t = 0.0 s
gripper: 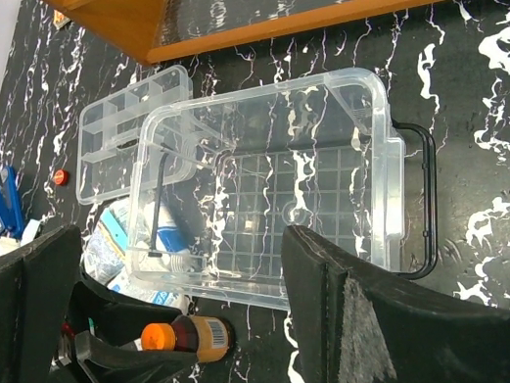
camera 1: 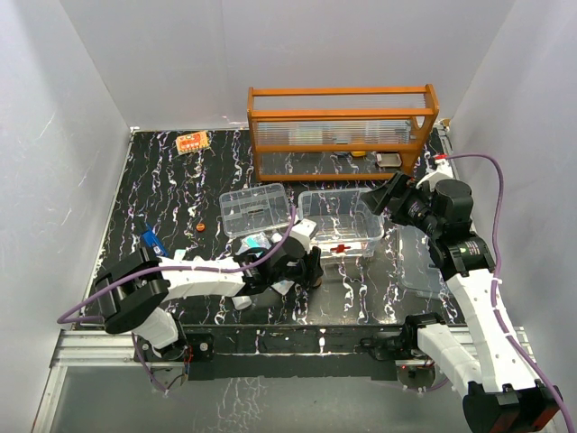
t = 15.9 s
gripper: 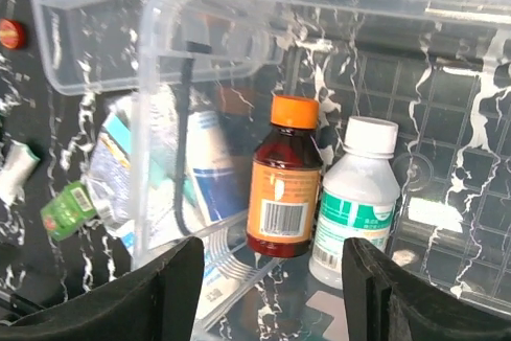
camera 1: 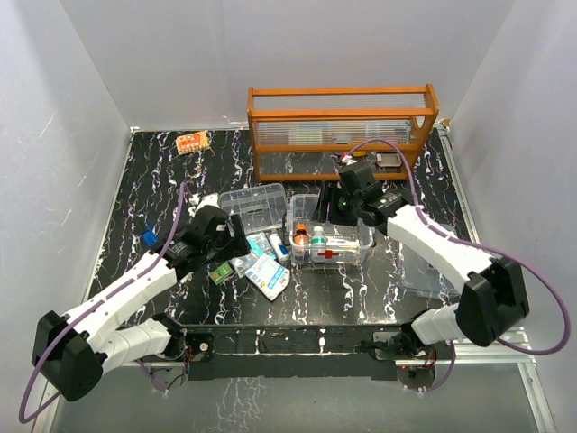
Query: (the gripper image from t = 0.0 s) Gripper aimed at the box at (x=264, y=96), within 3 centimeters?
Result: no
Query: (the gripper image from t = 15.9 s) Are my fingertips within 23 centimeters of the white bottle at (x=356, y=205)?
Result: yes
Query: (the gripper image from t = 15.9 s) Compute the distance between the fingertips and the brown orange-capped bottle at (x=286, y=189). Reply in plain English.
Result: The brown orange-capped bottle at (x=286, y=189) sits 10.0 centimeters from the gripper's fingertips.
